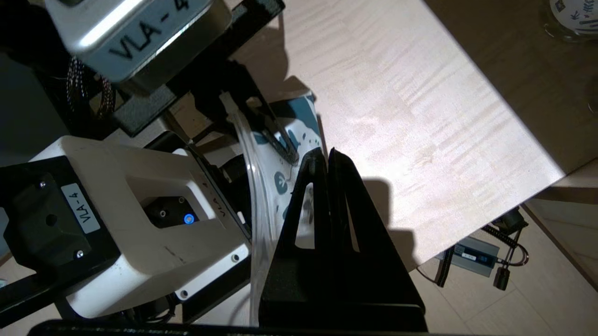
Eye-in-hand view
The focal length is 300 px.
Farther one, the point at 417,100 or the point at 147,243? point at 417,100
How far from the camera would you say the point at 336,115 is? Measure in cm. 32.3
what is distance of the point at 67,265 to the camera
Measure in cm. 19.1
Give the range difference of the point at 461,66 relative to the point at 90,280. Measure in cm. 9.2
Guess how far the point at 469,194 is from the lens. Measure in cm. 29.6
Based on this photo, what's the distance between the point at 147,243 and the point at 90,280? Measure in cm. 4.7
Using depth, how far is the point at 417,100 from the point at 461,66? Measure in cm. 5.4
